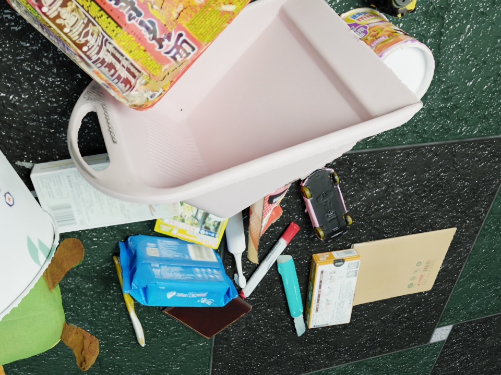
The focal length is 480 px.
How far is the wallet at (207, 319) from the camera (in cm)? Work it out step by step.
Edge pixels: (171, 317), (251, 305)
True span parallel to the image plane ≈ 12.5 cm
Apparent span = √((251 − 171)² + (317 − 305)²) = 81 px
Depth = focal length × true span ÷ apparent span = 480 × 12.5 ÷ 81 = 74.1 cm
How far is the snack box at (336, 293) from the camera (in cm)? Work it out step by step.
Edge pixels: (336, 250), (326, 326)
True span parallel to the image plane ≈ 12.8 cm
Apparent span = √((336 − 326)² + (326 − 250)²) = 77 px
Depth = focal length × true span ÷ apparent span = 480 × 12.8 ÷ 77 = 79.8 cm
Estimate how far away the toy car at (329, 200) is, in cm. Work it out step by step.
Edge pixels: (315, 170), (336, 238)
True span parallel to the image plane ≈ 10.2 cm
Apparent span = √((336 − 315)² + (238 − 170)²) = 71 px
Depth = focal length × true span ÷ apparent span = 480 × 10.2 ÷ 71 = 69.0 cm
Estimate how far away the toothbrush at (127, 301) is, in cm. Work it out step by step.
Edge pixels: (113, 255), (143, 346)
True span parallel to the image plane ≈ 13.9 cm
Apparent span = √((143 − 113)² + (346 − 255)²) = 96 px
Depth = focal length × true span ÷ apparent span = 480 × 13.9 ÷ 96 = 69.5 cm
